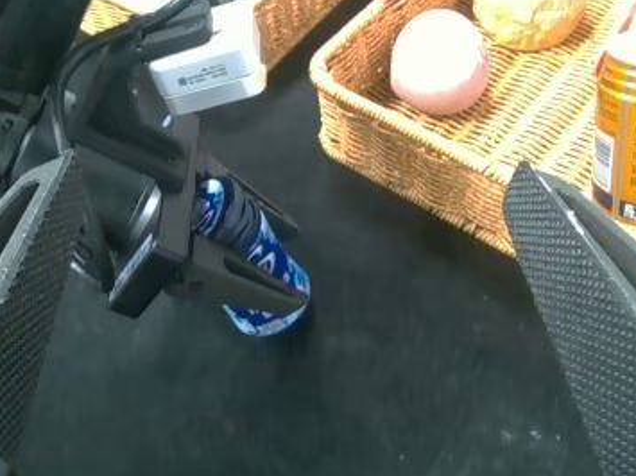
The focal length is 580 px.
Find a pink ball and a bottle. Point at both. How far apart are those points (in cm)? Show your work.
Pink ball: at (439, 59), depth ≈ 37.4 cm
Bottle: at (232, 224), depth ≈ 28.5 cm
Offset across the image ≈ 16.7 cm
Depth offset = 37.4 - 28.5 = 8.9 cm
Distance = √(offset across the image² + depth offset²) = √(16.7² + 8.9²) = 18.9 cm
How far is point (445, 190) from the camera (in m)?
0.342
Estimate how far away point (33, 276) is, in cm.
10.0
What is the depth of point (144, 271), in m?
0.247
